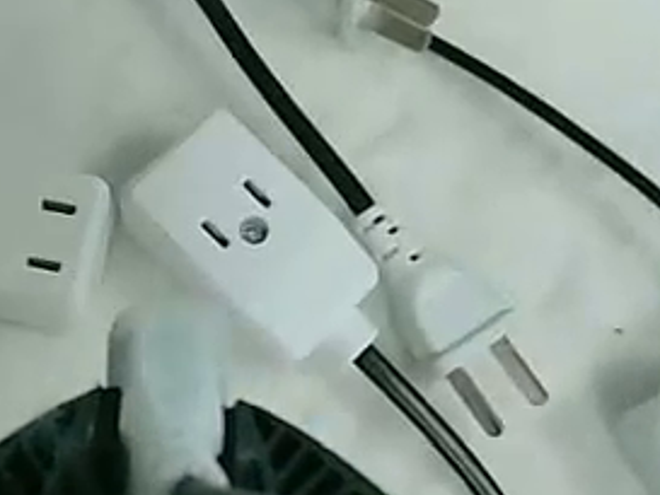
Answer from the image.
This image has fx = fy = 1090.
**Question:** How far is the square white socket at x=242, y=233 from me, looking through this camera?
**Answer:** about 21.7 centimeters

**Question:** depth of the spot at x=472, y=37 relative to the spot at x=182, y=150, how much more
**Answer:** about 3.6 centimeters

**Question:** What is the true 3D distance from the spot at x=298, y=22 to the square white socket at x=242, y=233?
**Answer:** about 6.0 centimeters

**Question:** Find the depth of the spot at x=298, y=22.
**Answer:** about 25.1 centimeters

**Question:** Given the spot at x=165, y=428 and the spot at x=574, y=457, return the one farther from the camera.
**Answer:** the spot at x=574, y=457

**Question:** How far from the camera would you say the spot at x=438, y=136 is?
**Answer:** about 25.0 centimeters

